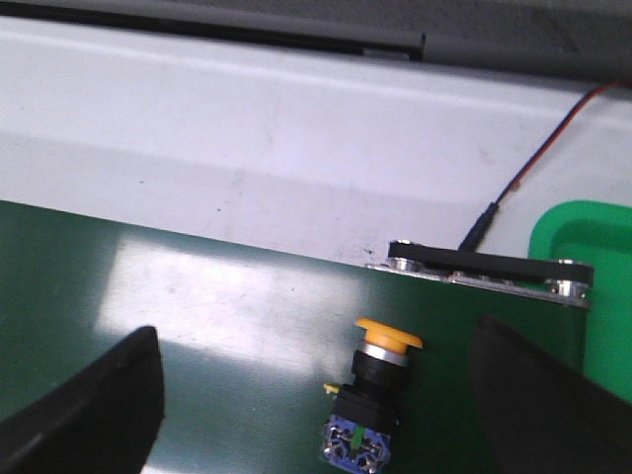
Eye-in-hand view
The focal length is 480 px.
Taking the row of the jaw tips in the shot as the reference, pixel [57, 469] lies below it.
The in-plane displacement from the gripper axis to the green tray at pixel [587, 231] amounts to 0.185m to the right and 0.049m down.
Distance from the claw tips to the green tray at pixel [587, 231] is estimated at 0.283m.
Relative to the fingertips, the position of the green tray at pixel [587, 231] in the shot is higher.
